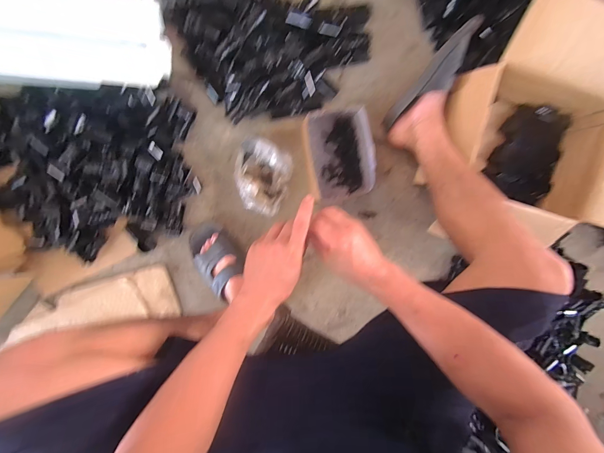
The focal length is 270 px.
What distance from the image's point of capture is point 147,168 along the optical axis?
60.1cm

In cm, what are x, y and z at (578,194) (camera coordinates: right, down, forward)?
(64.9, -7.5, 64.3)

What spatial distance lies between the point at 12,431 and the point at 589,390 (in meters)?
1.376

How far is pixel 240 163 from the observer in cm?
66.3

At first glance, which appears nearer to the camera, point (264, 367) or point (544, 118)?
point (264, 367)

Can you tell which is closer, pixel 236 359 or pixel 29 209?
pixel 236 359

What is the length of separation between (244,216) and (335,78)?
1.335 ft

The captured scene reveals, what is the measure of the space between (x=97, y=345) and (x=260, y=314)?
0.705 feet

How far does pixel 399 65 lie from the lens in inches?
27.30

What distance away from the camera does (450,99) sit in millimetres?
635

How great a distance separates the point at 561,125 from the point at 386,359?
0.748 meters

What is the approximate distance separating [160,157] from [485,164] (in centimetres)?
81.5

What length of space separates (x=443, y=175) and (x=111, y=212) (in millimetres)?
727

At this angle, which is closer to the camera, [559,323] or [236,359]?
[236,359]

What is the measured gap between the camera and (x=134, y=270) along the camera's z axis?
2.214 feet

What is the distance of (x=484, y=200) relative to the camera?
49.4 centimetres

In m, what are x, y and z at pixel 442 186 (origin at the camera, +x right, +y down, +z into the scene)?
(0.286, -0.081, 0.558)

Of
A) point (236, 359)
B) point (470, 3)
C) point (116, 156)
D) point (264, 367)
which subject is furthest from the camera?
point (470, 3)

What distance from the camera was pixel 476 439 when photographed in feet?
1.380

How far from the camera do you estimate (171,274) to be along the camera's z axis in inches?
26.91

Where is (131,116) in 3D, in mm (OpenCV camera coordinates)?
(-374, -243, 602)

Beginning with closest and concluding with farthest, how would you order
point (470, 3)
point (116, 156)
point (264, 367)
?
point (264, 367) < point (116, 156) < point (470, 3)

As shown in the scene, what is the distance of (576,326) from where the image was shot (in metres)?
0.693
